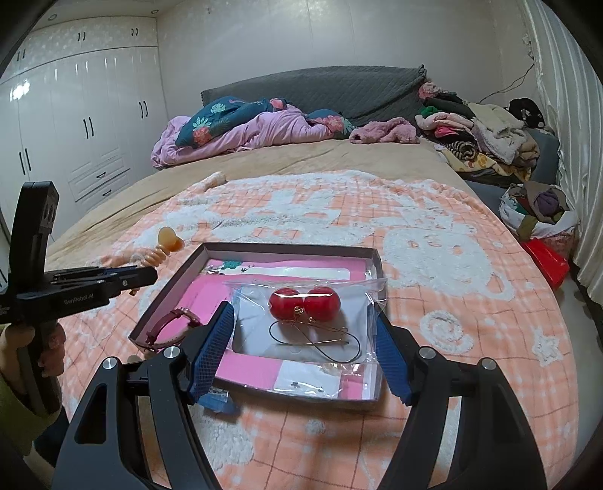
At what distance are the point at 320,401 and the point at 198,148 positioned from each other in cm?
165.5

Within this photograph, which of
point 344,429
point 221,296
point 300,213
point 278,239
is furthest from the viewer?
point 300,213

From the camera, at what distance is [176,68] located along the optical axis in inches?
73.64

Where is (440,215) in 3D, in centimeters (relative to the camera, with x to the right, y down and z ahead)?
(32.7, -7.7, 46.4)

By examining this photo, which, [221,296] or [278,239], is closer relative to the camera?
[221,296]

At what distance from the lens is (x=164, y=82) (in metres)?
1.998

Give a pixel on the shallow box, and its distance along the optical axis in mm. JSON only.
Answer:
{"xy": [290, 247], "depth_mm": 369}

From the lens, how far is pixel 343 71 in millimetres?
1554

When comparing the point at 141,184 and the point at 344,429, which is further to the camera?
the point at 141,184

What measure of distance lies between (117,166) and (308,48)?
2.255 metres

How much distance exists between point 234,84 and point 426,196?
2211 millimetres

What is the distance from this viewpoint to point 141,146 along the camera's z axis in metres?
2.015

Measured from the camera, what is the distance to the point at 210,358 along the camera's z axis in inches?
3.13

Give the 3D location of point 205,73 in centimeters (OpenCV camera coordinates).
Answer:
(-104.3, -194.5, 188.3)

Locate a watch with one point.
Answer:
(172, 326)

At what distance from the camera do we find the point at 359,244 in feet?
1.346

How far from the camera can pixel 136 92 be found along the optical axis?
1708 mm

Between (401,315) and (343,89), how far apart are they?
1.950 metres

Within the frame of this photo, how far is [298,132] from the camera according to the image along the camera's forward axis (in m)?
1.343
